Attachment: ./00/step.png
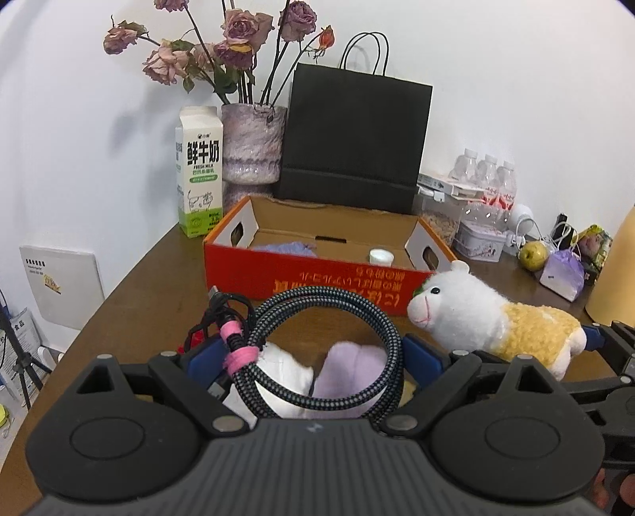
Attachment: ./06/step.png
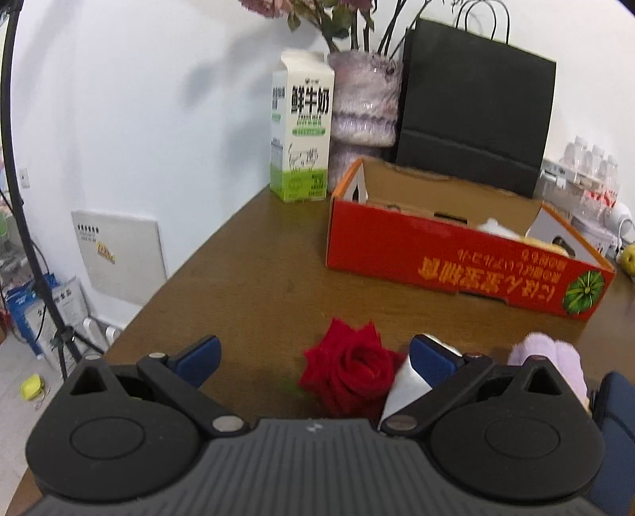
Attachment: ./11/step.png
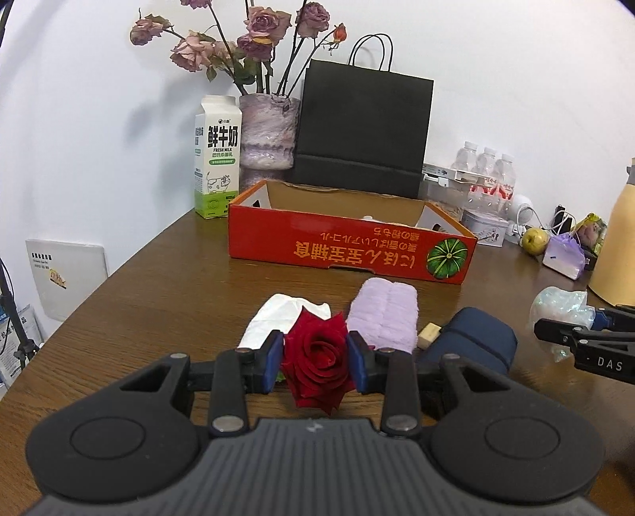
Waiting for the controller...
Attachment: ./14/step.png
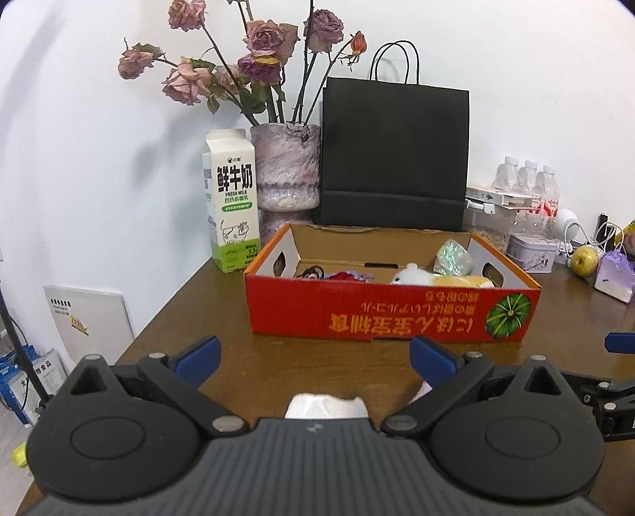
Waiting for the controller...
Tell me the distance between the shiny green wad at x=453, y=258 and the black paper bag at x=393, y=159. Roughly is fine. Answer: 19 centimeters
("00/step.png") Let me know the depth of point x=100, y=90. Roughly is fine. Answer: 49 centimeters from the camera.
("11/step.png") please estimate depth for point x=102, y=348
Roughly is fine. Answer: Depth: 19 centimeters.
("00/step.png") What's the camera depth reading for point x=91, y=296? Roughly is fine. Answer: About 75 centimeters.
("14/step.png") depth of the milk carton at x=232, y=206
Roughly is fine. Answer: The camera is 45 centimeters from the milk carton at x=232, y=206.
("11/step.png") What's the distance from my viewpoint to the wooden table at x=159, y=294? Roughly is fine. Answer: 28 centimeters, roughly.
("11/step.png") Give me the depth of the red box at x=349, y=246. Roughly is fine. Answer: Looks like 36 centimeters.
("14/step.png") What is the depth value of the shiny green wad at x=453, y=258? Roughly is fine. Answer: 43 centimeters.
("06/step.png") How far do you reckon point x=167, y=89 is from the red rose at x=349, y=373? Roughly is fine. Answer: Close to 69 centimeters.
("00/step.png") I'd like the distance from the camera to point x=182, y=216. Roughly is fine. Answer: 50 centimeters, roughly.
